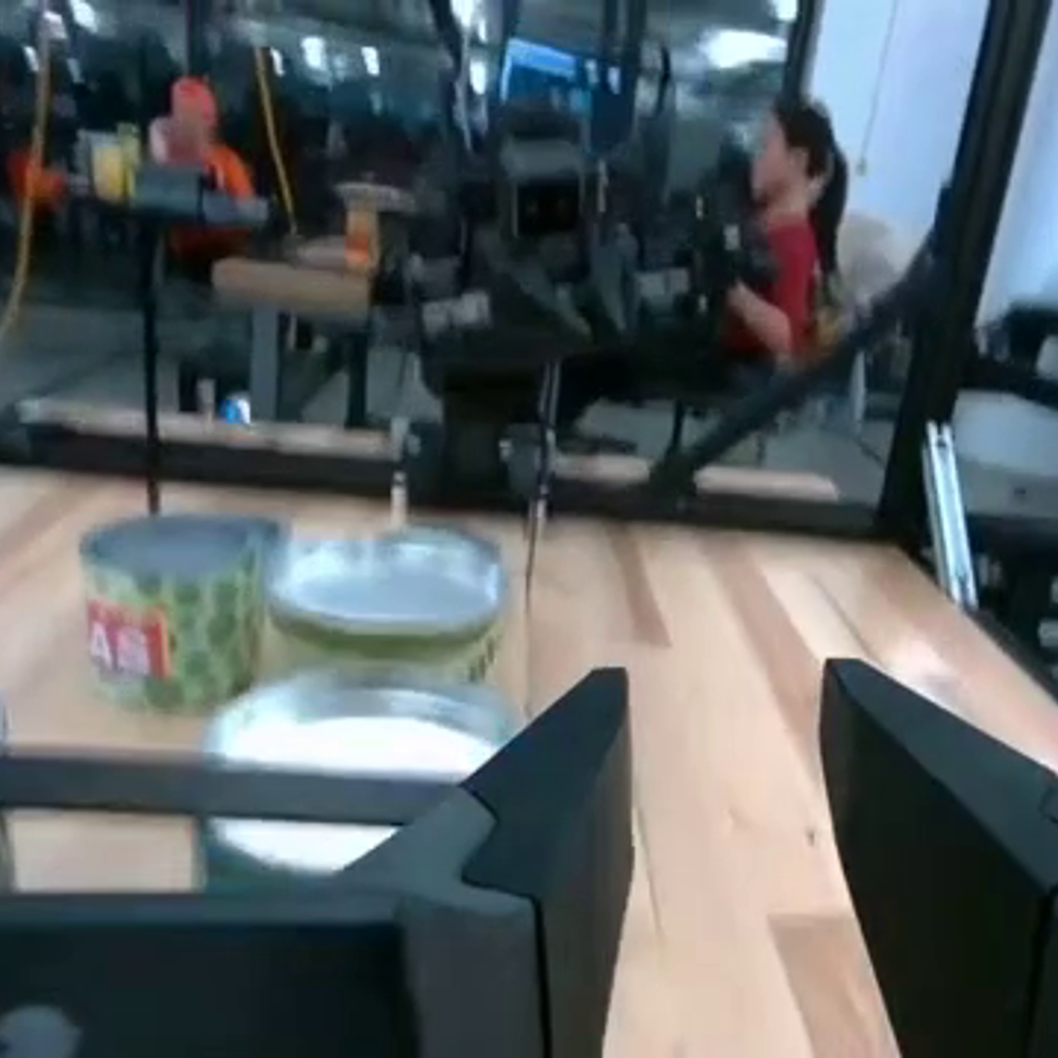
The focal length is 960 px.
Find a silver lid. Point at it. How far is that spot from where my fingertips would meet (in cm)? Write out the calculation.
Where the fingertips would meet: at (723, 705), depth ≈ 11.0 cm
Silver lid: at (412, 583), depth ≈ 26.9 cm
Forward = object depth - fingertip depth = 26.9 - 11.0 = 15.9 cm
Right of the fingertips ≈ -7.3 cm
Down from the fingertips ≈ -0.6 cm
Distance = √(forward² + right² + down²) = √(15.9² + (-7.3)² + (-0.6)²) = 17.5 cm
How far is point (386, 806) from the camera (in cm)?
11.0
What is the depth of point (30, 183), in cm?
305.7
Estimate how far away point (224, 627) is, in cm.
35.6
